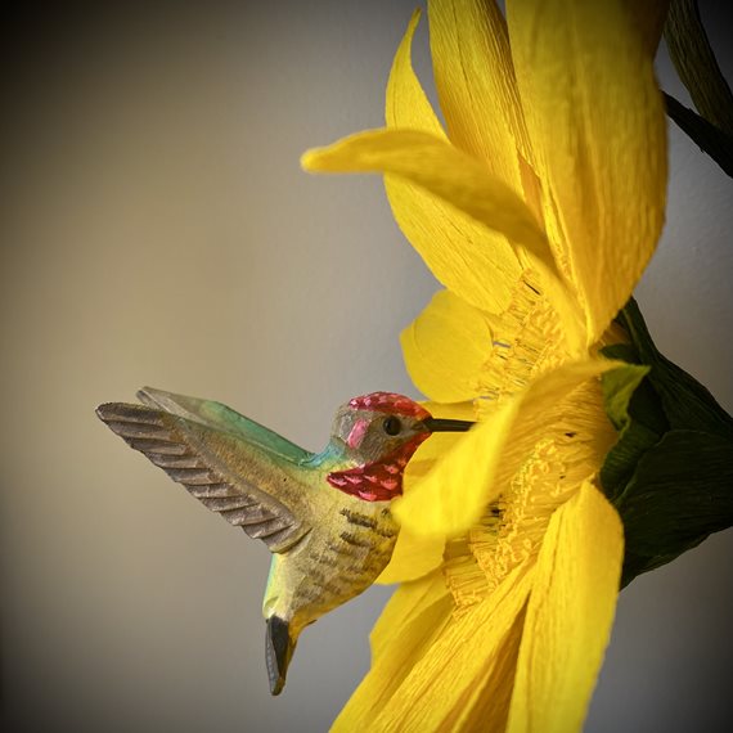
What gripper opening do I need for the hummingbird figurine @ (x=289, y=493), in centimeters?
Somewhere near 7.9cm.
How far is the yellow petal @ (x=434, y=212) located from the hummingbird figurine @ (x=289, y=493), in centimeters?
About 9.1cm, straight-line.
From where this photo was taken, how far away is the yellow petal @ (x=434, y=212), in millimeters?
It's about 332mm away.
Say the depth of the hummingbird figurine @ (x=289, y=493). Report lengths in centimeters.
That's 29.7cm.
